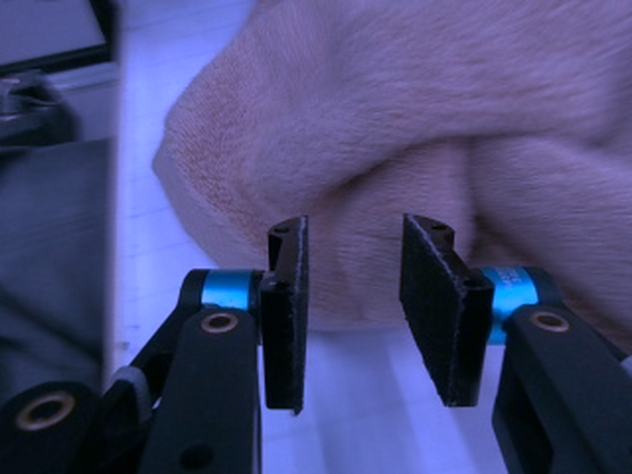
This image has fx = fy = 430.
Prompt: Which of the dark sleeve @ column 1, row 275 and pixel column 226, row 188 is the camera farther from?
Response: The dark sleeve @ column 1, row 275

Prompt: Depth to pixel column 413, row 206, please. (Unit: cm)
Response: 12.4 centimetres

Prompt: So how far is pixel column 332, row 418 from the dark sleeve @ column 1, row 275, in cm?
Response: 23.3 centimetres

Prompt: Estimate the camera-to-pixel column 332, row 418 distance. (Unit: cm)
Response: 13.3 centimetres

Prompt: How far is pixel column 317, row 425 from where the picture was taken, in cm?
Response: 13.2 centimetres

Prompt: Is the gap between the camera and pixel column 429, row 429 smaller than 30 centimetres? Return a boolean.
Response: True

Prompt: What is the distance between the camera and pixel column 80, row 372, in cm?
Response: 25.5 centimetres

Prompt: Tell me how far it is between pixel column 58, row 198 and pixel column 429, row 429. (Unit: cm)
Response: 26.7 centimetres

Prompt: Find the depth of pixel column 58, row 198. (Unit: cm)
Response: 28.0 centimetres

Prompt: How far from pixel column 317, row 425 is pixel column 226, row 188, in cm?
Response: 8.2 centimetres

